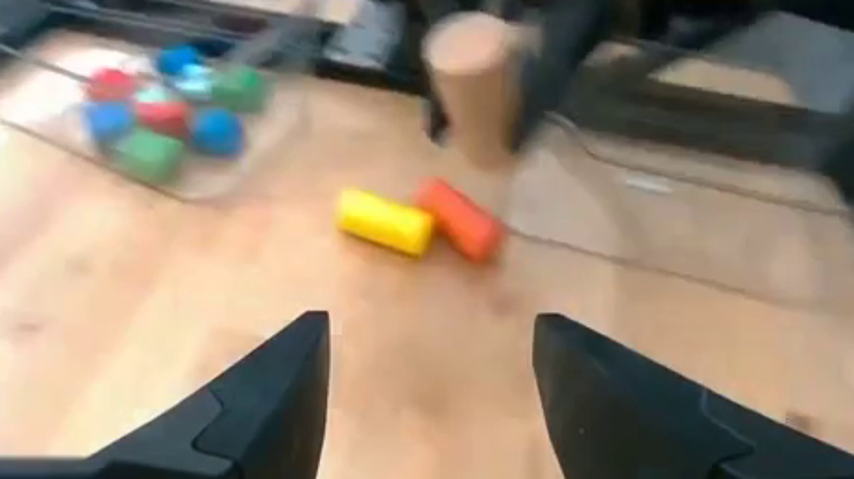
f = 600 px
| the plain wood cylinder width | 0.030 meters |
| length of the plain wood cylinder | 0.057 meters |
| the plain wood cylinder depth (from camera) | 0.215 meters |
